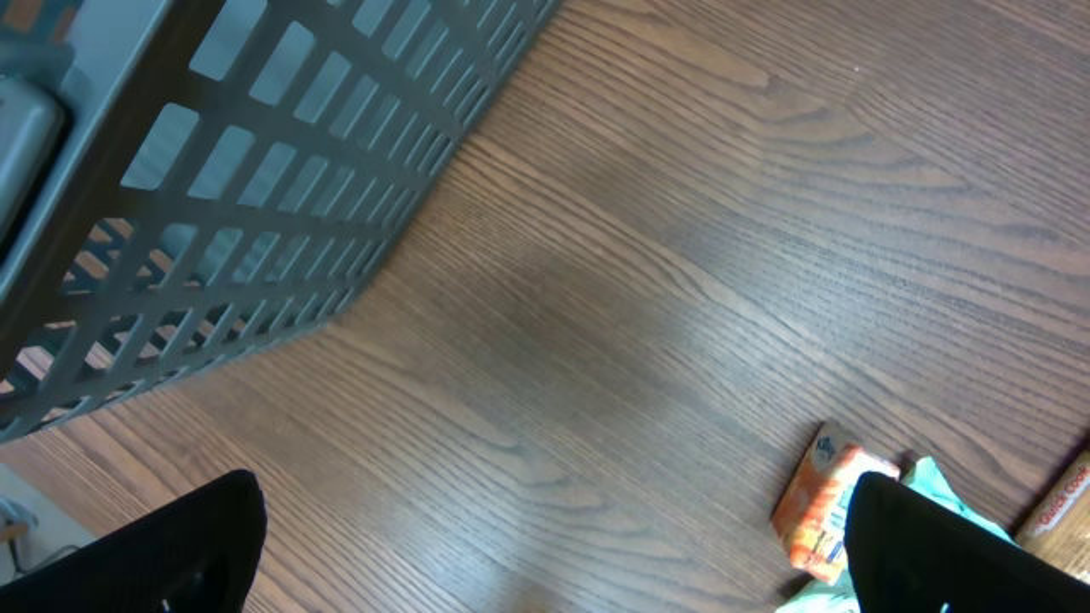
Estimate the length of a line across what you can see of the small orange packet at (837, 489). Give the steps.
Physical span ≈ 7.3 cm
Endpoints: (795, 565), (861, 448)
Span in the image = sqrt((861 - 795)^2 + (565 - 448)^2) = 134 px
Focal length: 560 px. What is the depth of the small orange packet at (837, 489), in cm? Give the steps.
Depth = focal length * physical span / span in the image = 560 * 7.3 / 134 = 30.5 cm
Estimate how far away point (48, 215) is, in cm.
12.9
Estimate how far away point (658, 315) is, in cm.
35.6
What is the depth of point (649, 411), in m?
0.359
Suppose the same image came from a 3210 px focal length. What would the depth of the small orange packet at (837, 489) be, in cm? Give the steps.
Depth = focal length * physical span / span in the image = 3210 * 7.3 / 134 = 174.9 cm
